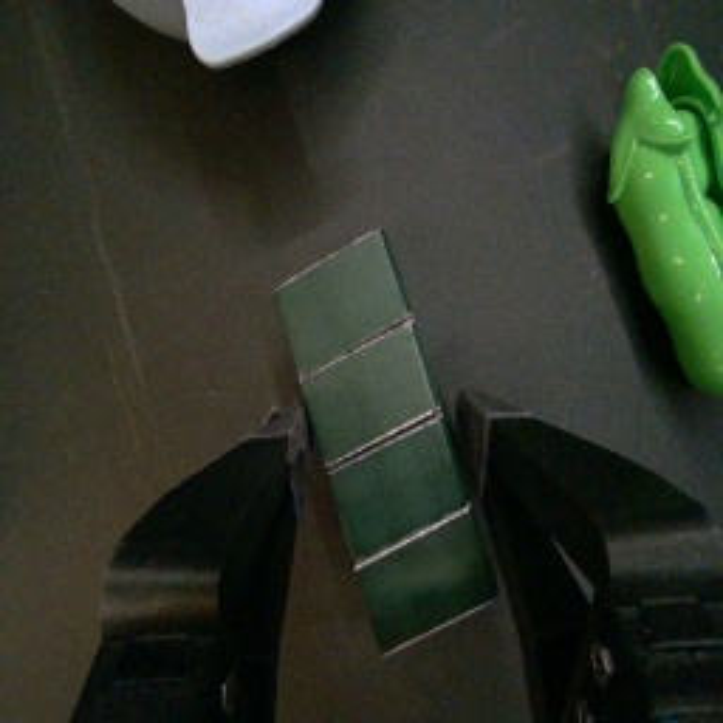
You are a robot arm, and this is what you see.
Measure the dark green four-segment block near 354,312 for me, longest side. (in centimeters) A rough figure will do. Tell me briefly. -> The estimated length of the dark green four-segment block near 354,312 is 3 cm.
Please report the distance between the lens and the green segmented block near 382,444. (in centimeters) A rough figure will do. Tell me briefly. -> The range from the camera to the green segmented block near 382,444 is 12 cm.
